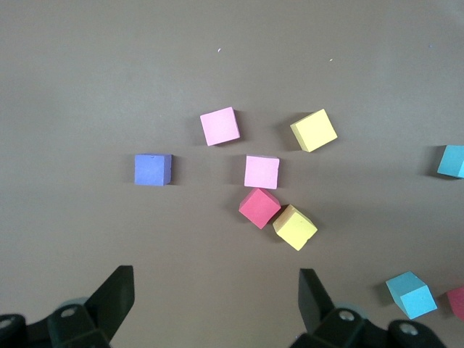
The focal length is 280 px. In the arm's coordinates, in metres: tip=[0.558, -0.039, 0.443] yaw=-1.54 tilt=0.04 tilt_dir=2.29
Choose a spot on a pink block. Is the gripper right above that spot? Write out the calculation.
Pink block: pixel (220, 123)
Where the gripper would land: (235, 182)
Gap right in the image ≈ -0.025 m
Gap up in the image ≈ 0.121 m
Image right, in the arm's axes = (cos(yaw), sin(yaw)) = (cos(-1.54), sin(-1.54)) = (0.031, -1.000)
Image up, in the arm's axes = (-sin(yaw), cos(yaw)) = (1.000, 0.031)
Move = gap right * image right + gap up * image up = -0.025 * (0.031, -1.000) + 0.121 * (1.000, 0.031) = (0.120, 0.029) m
Target = tip + move = (0.558, -0.039) + (0.120, 0.029) = (0.678, -0.010) m
Distance to move = sqrt(0.120^2 + 0.029^2) = 0.123 m
Lined up (within 0.02 m)? 0.123 >= 0.02, so no
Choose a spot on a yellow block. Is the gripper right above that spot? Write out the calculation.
Yellow block: pixel (313, 130)
Where the gripper would land: (235, 182)
Gap right in the image ≈ 0.149 m
Gap up in the image ≈ 0.103 m
Image right, in the arm's axes = (cos(yaw), sin(yaw)) = (cos(-1.54), sin(-1.54)) = (0.031, -1.000)
Image up, in the arm's axes = (-sin(yaw), cos(yaw)) = (1.000, 0.031)
Move = gap right * image right + gap up * image up = 0.149 * (0.031, -1.000) + 0.103 * (1.000, 0.031) = (0.108, -0.146) m
Target = tip + move = (0.558, -0.039) + (0.108, -0.146) = (0.666, -0.185) m
Distance to move = sqrt(0.108^2 + (-0.146)^2) = 0.182 m
Lined up (within 0.02 m)? 0.182 >= 0.02, so no
